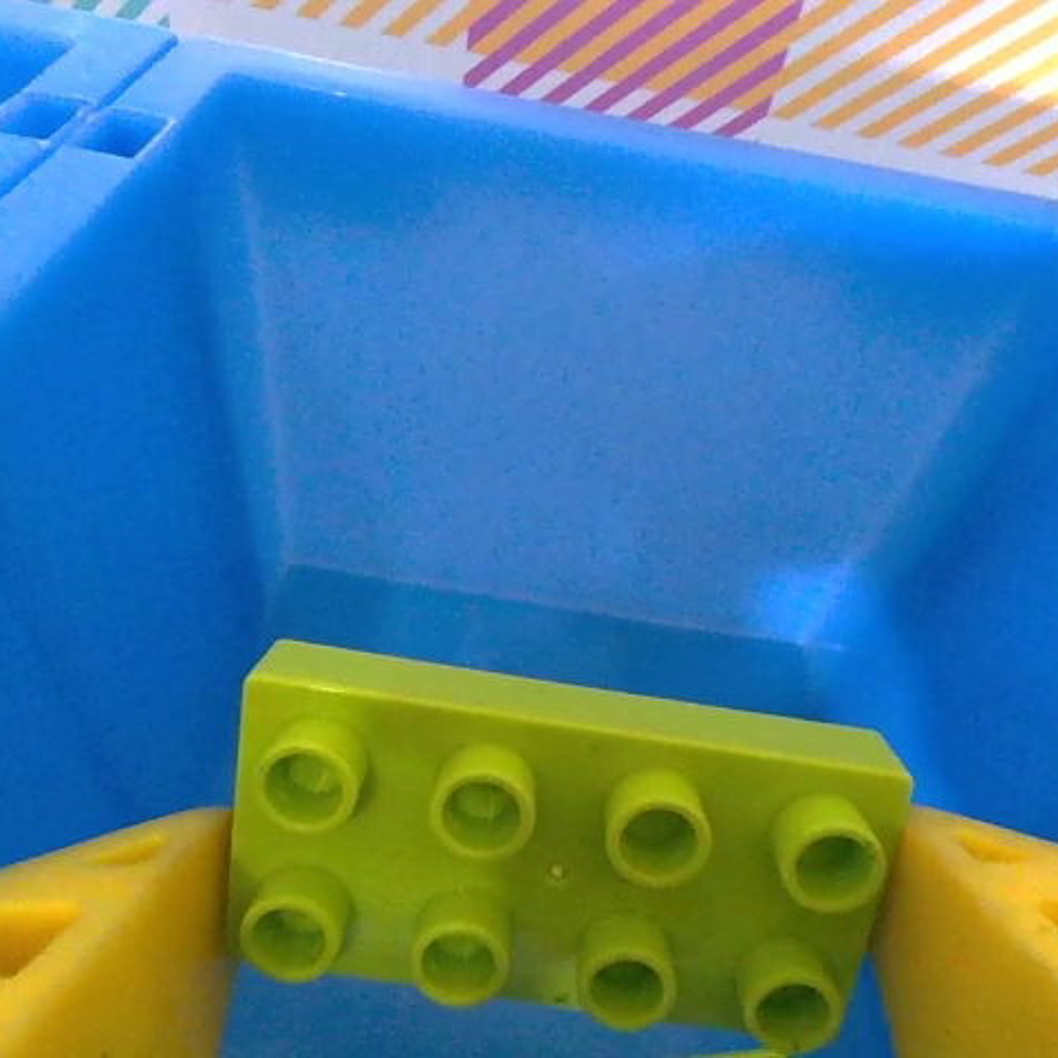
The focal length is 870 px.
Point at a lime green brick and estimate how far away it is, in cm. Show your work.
Pixel: (558, 849)
Edge pixels: (237, 803), (881, 902)
Span in the image = sqrt((881 - 237)**2 + (902 - 803)**2) = 652 px
Actual span ~ 6.3 cm
Distance = focal length * actual span / span in the image = 870 * 6.3 / 652 = 8.4 cm
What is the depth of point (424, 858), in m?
0.083
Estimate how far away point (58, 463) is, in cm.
10.1
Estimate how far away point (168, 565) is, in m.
0.138
